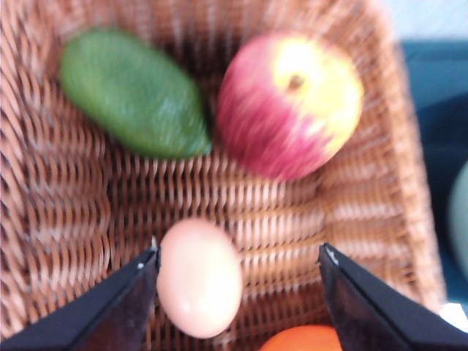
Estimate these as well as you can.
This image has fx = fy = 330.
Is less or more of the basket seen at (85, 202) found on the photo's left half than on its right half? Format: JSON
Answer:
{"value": "more"}
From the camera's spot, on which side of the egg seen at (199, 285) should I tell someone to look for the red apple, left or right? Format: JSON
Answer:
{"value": "right"}
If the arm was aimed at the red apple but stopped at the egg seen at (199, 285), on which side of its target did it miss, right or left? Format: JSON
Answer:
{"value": "left"}
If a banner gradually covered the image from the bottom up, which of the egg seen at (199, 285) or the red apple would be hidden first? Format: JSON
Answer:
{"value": "the egg"}
